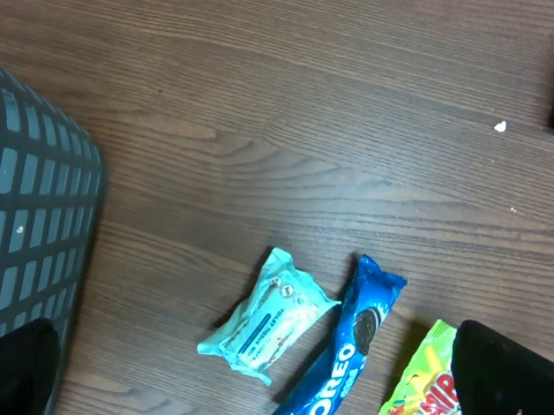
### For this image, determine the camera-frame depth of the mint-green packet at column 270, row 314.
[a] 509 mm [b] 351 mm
[b]

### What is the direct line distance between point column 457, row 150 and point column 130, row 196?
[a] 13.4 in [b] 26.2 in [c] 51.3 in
[a]

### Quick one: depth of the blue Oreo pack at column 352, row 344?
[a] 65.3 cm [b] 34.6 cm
[b]

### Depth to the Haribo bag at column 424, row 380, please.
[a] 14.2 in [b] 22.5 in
[a]

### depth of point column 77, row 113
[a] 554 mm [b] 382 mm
[b]

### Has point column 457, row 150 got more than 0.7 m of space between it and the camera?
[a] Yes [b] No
[b]

